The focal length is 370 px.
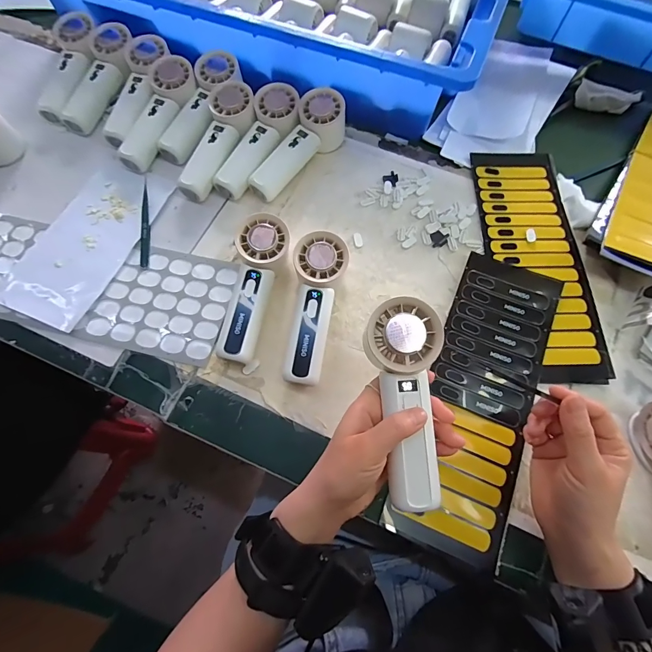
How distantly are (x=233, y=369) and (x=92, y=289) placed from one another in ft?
0.656

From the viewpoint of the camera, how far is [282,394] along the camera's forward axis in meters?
0.382

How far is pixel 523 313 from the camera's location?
0.411 m

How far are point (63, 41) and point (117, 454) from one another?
34.62 inches

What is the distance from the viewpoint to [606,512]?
0.887ft

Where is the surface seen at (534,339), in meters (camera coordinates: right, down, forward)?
(0.225, 0.014, 0.400)

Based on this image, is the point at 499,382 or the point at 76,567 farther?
the point at 76,567

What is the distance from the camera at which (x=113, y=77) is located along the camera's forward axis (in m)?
0.544

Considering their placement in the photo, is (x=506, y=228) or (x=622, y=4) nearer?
(x=506, y=228)

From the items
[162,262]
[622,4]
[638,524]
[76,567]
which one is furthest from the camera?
[76,567]

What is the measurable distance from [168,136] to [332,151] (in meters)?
0.220

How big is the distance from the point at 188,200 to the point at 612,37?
27.53 inches

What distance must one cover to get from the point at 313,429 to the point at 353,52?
0.448m

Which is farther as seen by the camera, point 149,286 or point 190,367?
point 149,286

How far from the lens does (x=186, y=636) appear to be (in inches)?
11.35

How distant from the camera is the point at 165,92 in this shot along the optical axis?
50.8 cm

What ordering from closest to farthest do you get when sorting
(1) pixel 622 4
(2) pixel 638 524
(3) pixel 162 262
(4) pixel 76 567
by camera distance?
1. (2) pixel 638 524
2. (3) pixel 162 262
3. (1) pixel 622 4
4. (4) pixel 76 567

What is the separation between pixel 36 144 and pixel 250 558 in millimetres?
630

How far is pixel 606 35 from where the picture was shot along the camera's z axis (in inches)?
22.97

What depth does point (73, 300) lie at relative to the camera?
0.423 meters

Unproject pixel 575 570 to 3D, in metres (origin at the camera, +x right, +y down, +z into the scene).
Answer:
(0.190, 0.186, 0.282)

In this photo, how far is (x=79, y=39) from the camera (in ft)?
1.817

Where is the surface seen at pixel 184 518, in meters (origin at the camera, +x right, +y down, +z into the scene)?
(-0.384, 0.523, 1.005)
